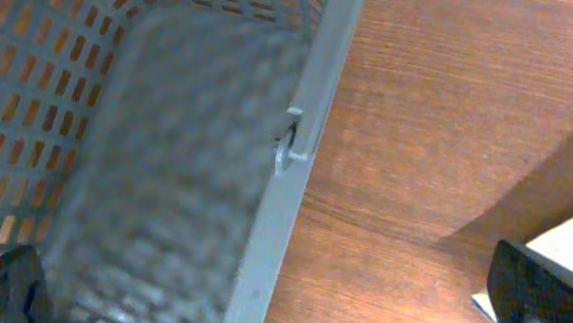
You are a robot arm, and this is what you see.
Question: L/R offset to the basket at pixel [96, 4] from the tips? Measure in cm. Round it. Just the number. Use signs: + is right.
Answer: -17

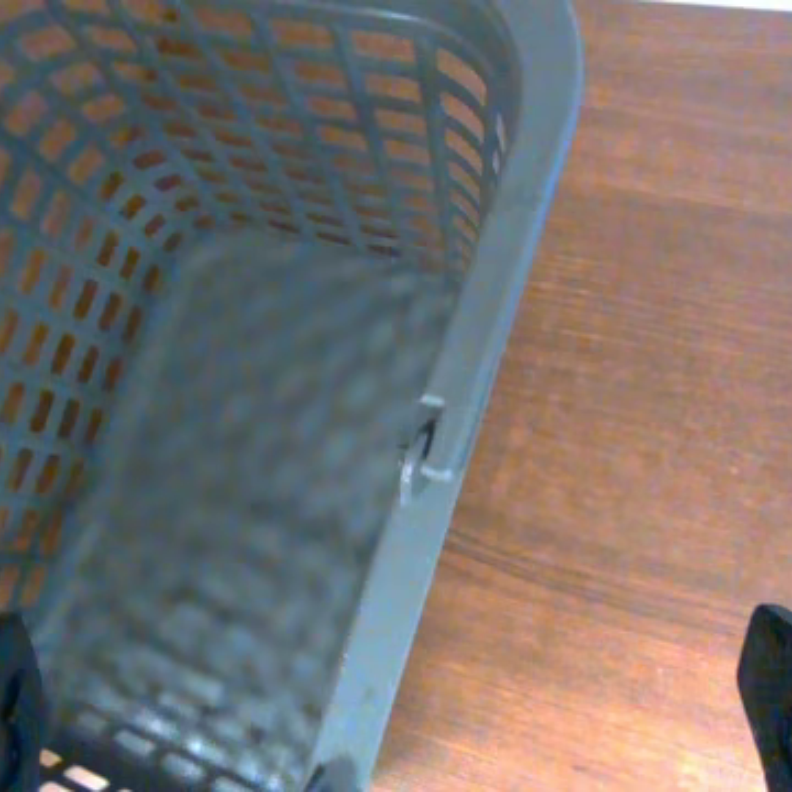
Question: L/R offset to the grey basket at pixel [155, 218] from the tips? Measure in cm. Round it. Just the number. Use signs: + is right.
Answer: -16

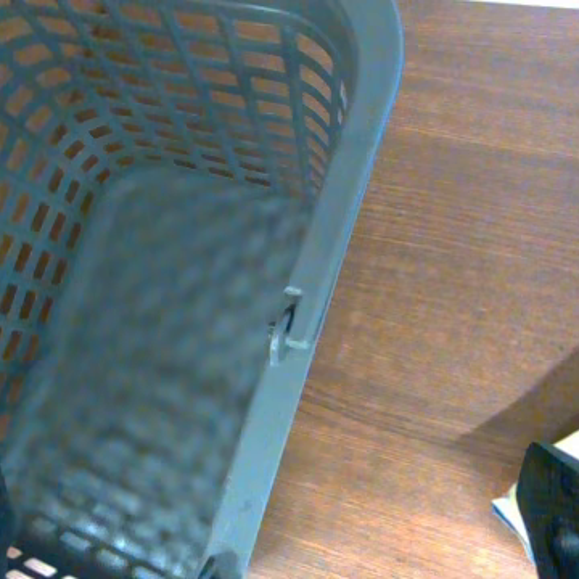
Question: L/R offset to the grey basket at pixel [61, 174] from the tips? Measure in cm. Round it. Just the number. Count right as positive.
Answer: -18

